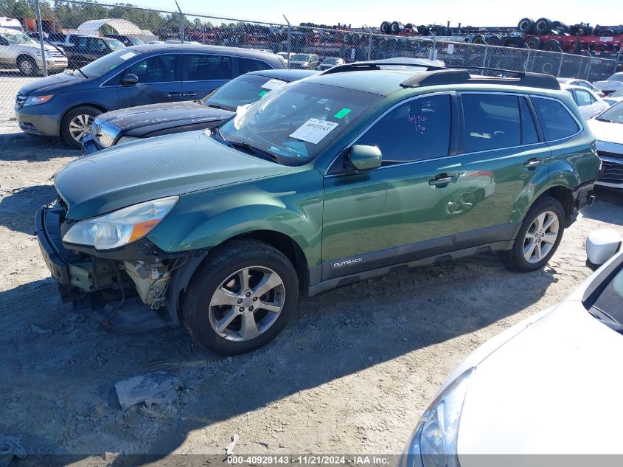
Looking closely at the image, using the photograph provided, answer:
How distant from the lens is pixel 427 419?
201 cm

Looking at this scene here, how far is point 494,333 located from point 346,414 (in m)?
1.58

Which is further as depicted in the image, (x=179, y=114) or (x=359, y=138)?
(x=179, y=114)

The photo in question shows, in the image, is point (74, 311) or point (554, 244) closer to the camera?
point (74, 311)

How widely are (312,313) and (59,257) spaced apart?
188 centimetres

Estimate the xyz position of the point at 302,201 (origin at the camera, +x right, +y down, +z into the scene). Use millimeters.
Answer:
(-59, -215, 3318)

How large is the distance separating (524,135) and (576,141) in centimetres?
77

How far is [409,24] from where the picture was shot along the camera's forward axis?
23922 mm

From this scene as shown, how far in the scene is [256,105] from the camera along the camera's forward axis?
4.55 m

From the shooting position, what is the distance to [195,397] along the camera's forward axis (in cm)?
301

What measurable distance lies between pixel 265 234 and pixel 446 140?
169 cm

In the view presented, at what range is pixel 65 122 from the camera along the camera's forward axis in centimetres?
822

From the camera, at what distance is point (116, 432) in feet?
8.90

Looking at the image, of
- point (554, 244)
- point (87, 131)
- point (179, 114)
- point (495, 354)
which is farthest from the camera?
point (87, 131)

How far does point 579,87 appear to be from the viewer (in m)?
12.3

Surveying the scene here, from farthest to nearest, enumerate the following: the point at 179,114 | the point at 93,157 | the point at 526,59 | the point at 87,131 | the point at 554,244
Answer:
the point at 526,59 > the point at 87,131 > the point at 179,114 > the point at 554,244 > the point at 93,157

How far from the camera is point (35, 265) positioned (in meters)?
4.41

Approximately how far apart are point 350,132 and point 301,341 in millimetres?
1544

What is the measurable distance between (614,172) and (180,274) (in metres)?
7.51

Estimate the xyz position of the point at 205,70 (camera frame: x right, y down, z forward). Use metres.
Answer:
(-1.89, -2.90, 8.89)

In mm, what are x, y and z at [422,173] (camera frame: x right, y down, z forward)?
(849, -456, 3814)

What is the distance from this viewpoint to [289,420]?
290 centimetres

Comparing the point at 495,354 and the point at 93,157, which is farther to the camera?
the point at 93,157
